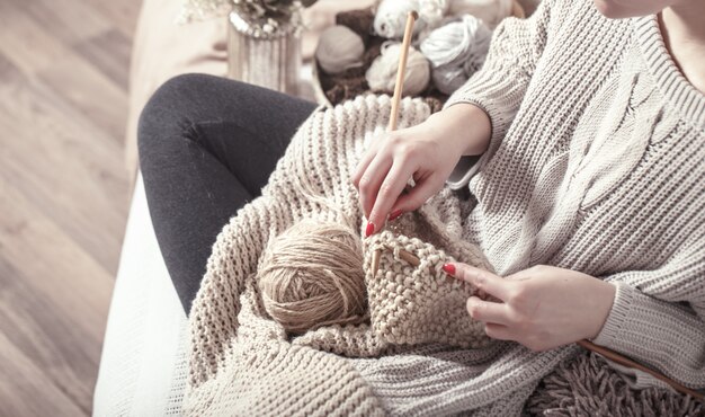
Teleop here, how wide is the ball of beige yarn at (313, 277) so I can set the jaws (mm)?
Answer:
110 mm
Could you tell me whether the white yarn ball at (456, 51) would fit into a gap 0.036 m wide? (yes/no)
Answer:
no
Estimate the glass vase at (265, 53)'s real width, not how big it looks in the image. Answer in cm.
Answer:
10.1 cm
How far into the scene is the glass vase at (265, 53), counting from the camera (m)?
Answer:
1.655 m
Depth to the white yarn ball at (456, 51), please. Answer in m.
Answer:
1.658 m
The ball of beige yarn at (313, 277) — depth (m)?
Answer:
1.182 m
